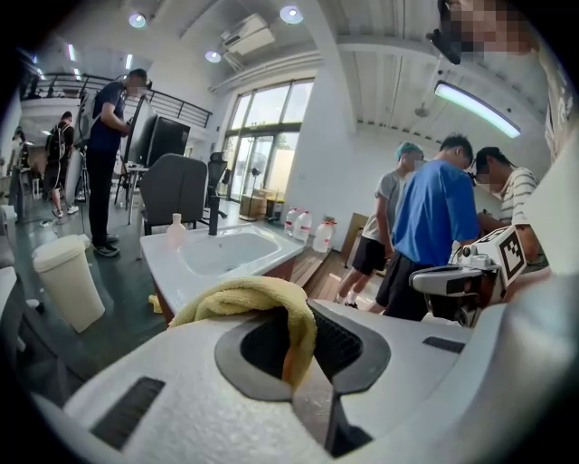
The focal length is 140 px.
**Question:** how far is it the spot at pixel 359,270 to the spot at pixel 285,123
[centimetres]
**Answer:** The distance is about 431.5 cm.

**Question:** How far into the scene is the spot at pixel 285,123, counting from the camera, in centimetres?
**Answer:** About 343.4 cm.

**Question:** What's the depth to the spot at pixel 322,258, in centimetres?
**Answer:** 209.3 cm, roughly.

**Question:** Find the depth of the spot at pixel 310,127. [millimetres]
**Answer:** The spot at pixel 310,127 sits about 2867 mm away.

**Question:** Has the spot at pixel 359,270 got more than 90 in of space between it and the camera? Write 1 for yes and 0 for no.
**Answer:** 0

